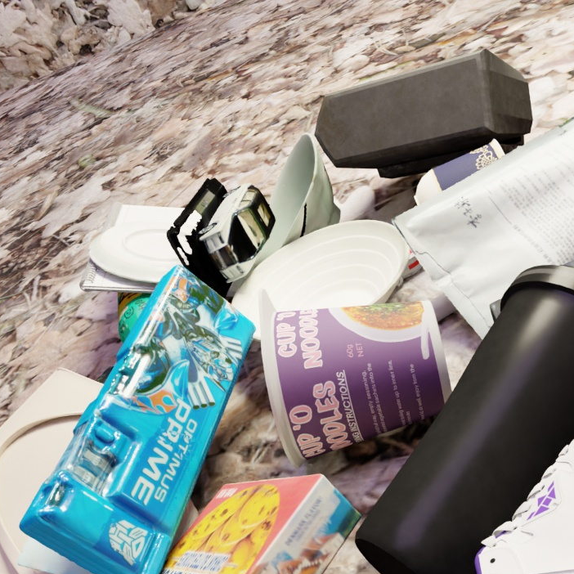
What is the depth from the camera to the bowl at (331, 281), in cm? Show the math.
Opposite edges: (232, 300), (409, 249)
Real size across the view ≈ 17.2 cm
Apparent size = √((409 - 232)² + (300 - 249)²) = 184 px
Focal length ≈ 750 px
Depth = focal length × real size / apparent size = 750 × 17.2 / 184 = 70.1 cm
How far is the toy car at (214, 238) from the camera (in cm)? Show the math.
Opposite edges: (258, 188), (193, 273)
Real size across the view ≈ 11.2 cm
Apparent size = √((258 - 193)² + (273 - 188)²) = 107 px
Depth = focal length × real size / apparent size = 750 × 11.2 / 107 = 78.5 cm
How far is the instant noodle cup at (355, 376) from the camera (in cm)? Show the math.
Opposite edges: (264, 376), (449, 376)
Real size across the view ≈ 13.8 cm
Apparent size = 449 - 264 = 185 px
Depth = focal length × real size / apparent size = 750 × 13.8 / 185 = 55.9 cm
